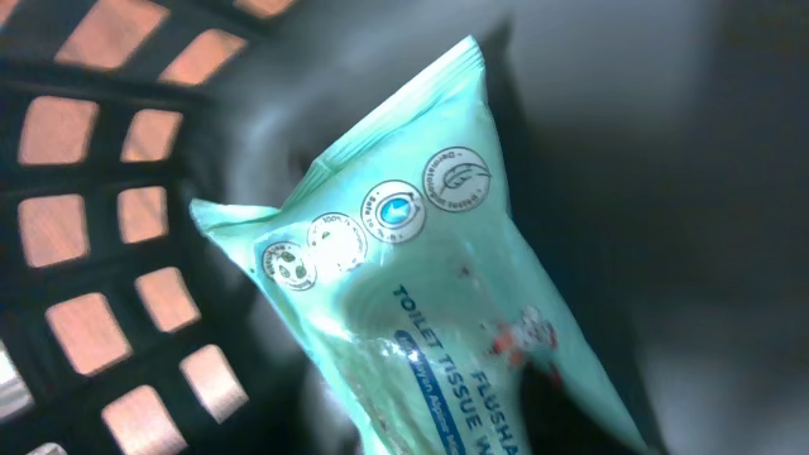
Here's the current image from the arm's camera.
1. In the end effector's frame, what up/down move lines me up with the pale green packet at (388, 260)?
up by 27 mm
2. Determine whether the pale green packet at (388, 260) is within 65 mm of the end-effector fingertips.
yes
